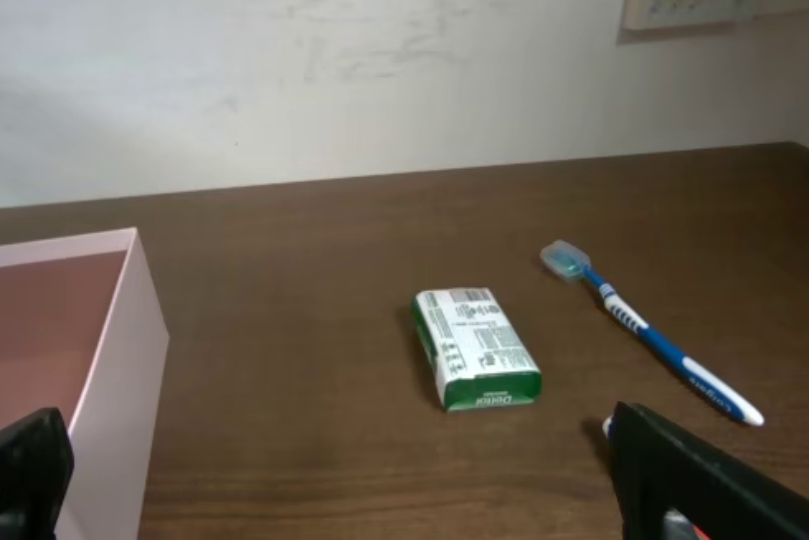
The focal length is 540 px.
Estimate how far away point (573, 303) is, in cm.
39.4
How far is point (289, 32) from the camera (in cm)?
55.4
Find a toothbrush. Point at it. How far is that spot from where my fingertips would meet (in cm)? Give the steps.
Where the fingertips would meet: at (324, 437), depth ≈ 9.5 cm
Toothbrush: at (567, 260), depth ≈ 42.1 cm
Forward = object depth - fingertip depth = 42.1 - 9.5 = 32.6 cm
Right of the fingertips ≈ 19.1 cm
Down from the fingertips ≈ -2.0 cm
Straight-line distance = sqrt(forward^2 + right^2 + down^2) = sqrt(32.6^2 + 19.1^2 + (-2.0)^2) = 37.8 cm
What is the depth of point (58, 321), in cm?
36.7
